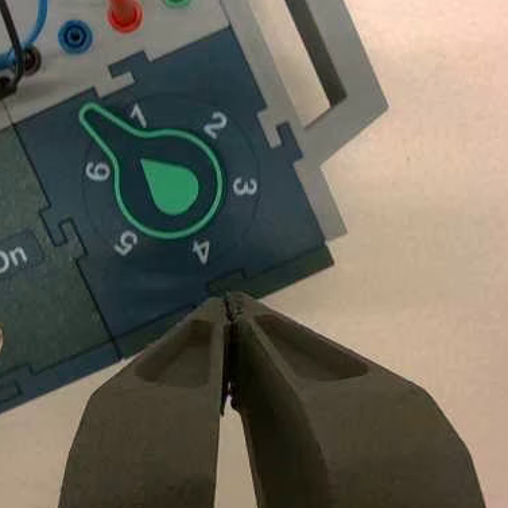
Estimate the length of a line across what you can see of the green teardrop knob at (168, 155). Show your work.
True size ~ 3.8 cm
Edges: (112, 180), (203, 140)
Apparent size = sqrt((203 - 112)**2 + (180 - 140)**2) = 99 px
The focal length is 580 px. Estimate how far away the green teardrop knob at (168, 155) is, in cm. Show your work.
Depth = focal length * true size / apparent size = 580 * 3.8 / 99 = 22.3 cm
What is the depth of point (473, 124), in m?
0.321
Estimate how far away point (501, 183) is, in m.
0.323
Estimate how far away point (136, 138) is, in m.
0.216
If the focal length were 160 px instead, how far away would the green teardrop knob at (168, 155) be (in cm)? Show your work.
Depth = focal length * true size / apparent size = 160 * 3.8 / 99 = 6.1 cm
